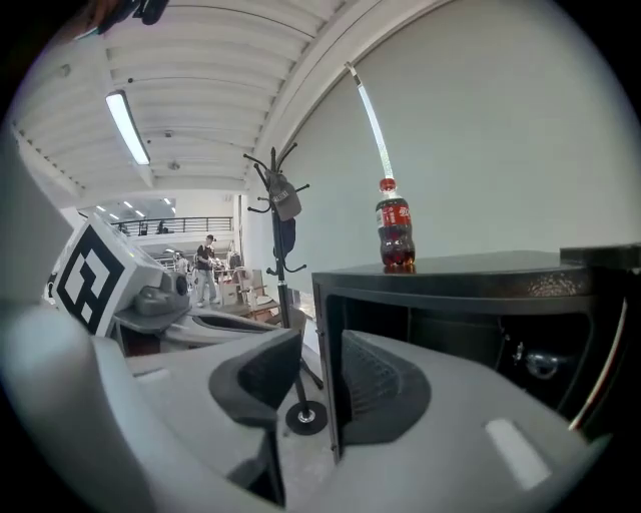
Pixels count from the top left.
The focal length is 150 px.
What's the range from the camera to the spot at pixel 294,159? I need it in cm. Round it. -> 155 centimetres
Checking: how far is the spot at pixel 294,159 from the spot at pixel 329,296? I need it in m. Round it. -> 1.78 metres
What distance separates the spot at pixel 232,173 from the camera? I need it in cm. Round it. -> 262 centimetres
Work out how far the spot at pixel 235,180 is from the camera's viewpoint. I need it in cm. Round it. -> 281 centimetres
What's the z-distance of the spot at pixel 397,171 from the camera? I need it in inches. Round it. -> 26 inches
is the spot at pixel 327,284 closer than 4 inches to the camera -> No
